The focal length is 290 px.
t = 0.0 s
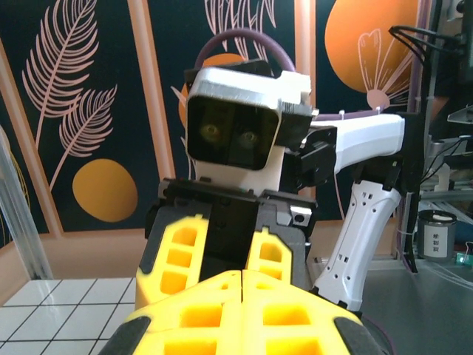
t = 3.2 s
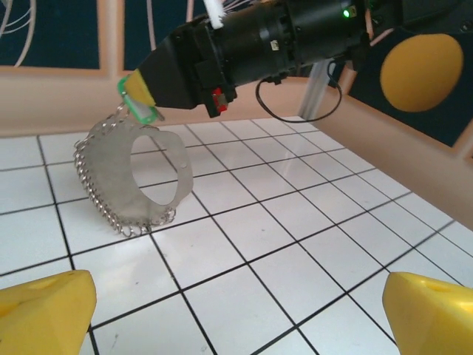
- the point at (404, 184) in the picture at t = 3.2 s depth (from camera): 74.7 centimeters
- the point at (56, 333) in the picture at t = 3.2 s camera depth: 7.6 centimeters
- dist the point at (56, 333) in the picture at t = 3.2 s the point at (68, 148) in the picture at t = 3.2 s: 52.1 centimeters
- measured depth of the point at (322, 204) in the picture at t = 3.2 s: 55.6 centimeters
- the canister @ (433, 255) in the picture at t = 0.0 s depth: 71.4 centimeters
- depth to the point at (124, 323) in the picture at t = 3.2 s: 30.2 centimeters
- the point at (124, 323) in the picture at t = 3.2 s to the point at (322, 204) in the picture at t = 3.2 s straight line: 39.3 centimeters
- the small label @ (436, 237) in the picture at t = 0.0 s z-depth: 70.1 centimeters
